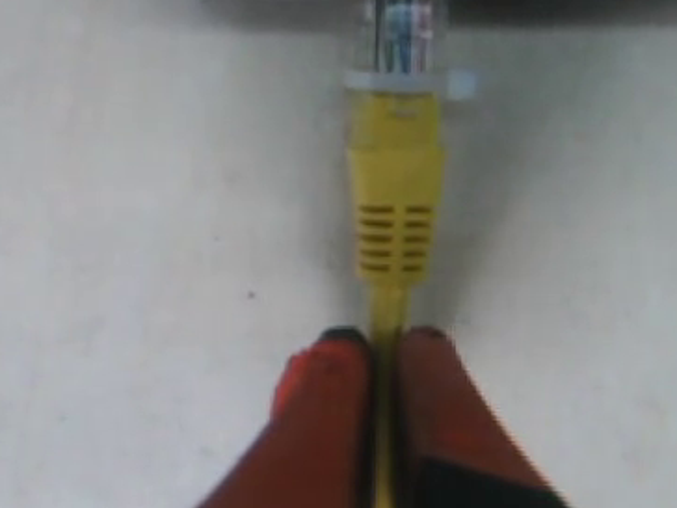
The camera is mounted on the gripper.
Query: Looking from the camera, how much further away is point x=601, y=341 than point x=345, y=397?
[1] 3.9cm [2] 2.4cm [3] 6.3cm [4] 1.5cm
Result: 1
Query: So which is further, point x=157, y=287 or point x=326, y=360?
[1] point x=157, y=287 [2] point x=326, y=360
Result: 1
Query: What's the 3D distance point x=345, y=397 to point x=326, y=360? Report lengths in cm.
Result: 0.9cm
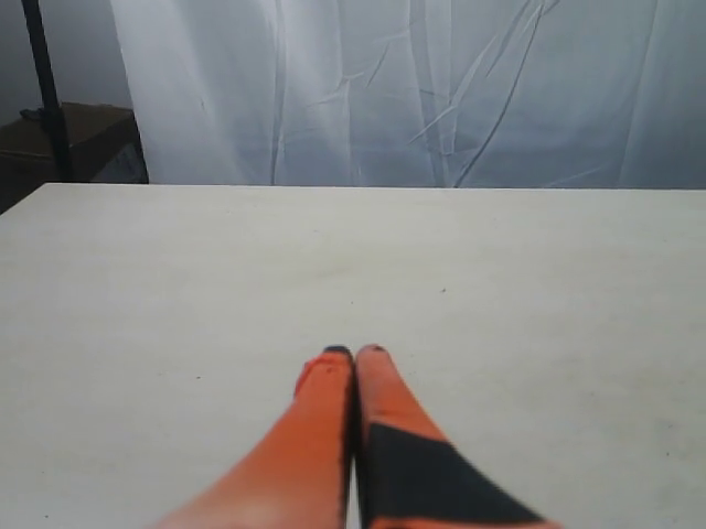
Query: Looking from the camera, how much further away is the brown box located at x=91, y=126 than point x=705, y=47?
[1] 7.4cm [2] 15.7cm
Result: 2
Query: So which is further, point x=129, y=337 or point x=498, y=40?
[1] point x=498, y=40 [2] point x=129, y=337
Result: 1
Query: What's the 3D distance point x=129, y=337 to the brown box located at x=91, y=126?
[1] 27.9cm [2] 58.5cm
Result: 2
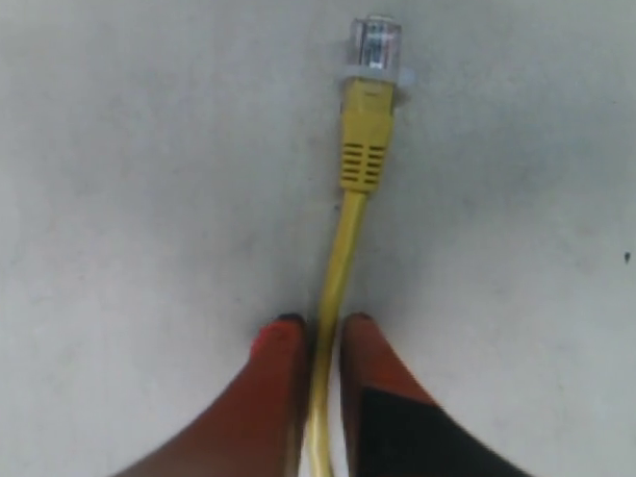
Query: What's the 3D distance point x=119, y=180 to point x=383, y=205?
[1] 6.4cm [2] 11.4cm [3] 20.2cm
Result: 1
